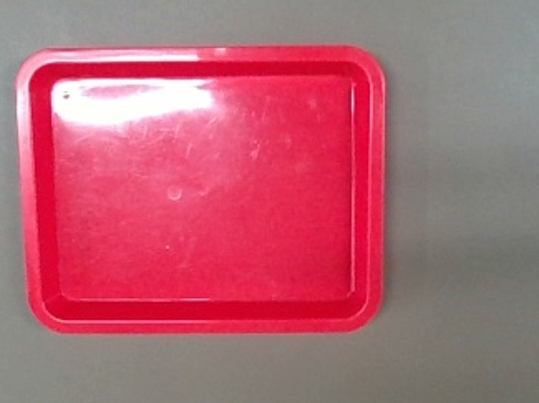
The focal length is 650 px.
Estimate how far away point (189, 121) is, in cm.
61.0
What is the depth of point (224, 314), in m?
0.62
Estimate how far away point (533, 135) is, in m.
0.61
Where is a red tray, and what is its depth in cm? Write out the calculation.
Pixel: (203, 184)
Opposite edges: (22, 189), (382, 189)
Size in the image = 382 − 22 = 360 px
Physical size ≈ 33.3 cm
Distance from the camera = focal length × physical size / size in the image = 650 × 33.3 / 360 = 60.1 cm
